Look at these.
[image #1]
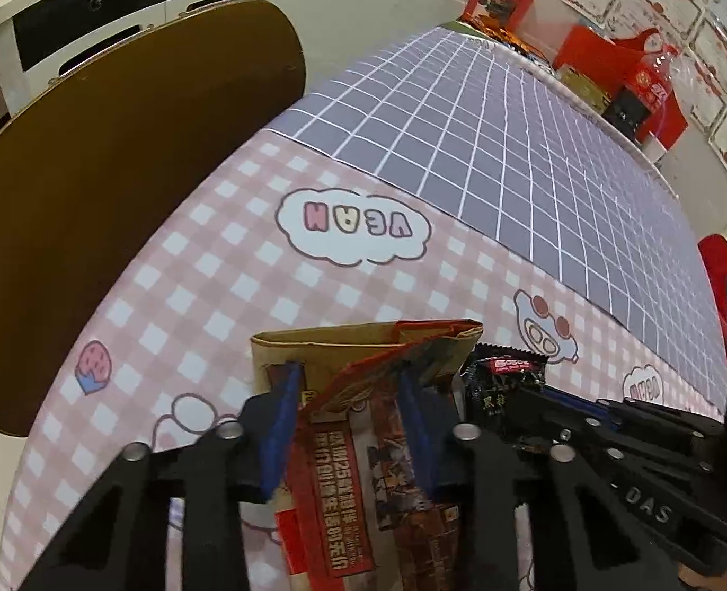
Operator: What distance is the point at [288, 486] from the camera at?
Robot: 0.114 m
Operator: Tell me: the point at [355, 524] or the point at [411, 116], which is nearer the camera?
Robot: the point at [355, 524]
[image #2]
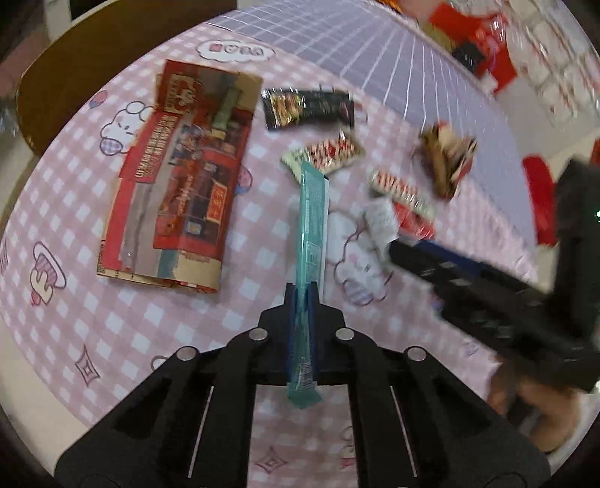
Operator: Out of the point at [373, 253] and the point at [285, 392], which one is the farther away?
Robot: the point at [373, 253]
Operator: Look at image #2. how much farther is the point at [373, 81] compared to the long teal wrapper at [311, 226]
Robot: 0.137 m
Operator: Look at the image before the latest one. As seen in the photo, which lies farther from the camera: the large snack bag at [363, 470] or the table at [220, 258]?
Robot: the table
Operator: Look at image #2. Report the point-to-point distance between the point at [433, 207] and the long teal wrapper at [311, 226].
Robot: 0.175 m
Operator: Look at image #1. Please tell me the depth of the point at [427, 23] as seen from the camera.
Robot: 0.764 m
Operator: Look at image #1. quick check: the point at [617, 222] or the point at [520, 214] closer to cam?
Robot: the point at [520, 214]
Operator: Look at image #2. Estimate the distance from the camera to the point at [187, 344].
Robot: 0.125 m
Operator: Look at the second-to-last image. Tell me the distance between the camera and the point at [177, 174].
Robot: 0.221 m
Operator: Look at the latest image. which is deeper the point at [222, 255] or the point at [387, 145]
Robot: the point at [387, 145]
